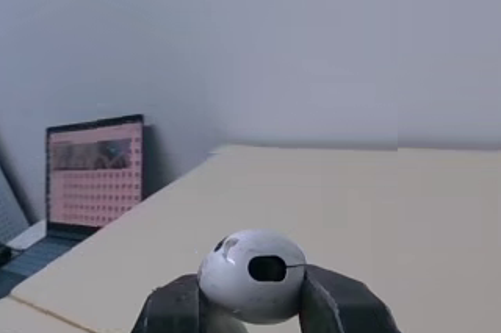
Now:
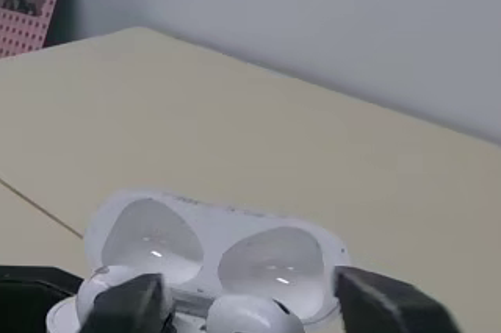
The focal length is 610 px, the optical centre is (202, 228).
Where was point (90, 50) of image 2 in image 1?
[188, 187]
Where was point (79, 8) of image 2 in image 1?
[163, 147]
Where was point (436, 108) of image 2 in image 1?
out of view
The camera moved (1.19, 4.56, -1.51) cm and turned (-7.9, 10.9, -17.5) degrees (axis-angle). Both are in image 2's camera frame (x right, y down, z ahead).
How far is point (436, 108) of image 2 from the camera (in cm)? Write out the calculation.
In image 1: out of view, so can't triangulate
Depth by eye ≈ 65.5 cm
